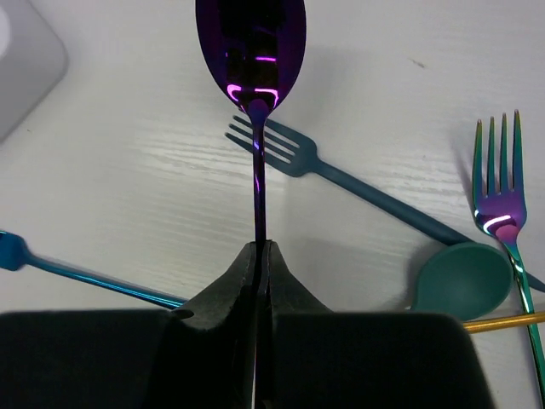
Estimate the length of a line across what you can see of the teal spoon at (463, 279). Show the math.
Physical size ≈ 4.3 cm
Opposite edges: (420, 271), (509, 289)
Apparent size = √((509 − 420)² + (289 − 271)²) = 91 px
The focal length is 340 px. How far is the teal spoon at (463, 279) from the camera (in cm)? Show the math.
Distance = focal length × physical size / apparent size = 340 × 4.3 / 91 = 16.1 cm
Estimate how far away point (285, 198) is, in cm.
18.5
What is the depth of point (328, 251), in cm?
18.3
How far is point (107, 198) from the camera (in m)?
0.203
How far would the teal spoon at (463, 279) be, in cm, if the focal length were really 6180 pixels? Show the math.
Distance = focal length × physical size / apparent size = 6180 × 4.3 / 91 = 292.0 cm
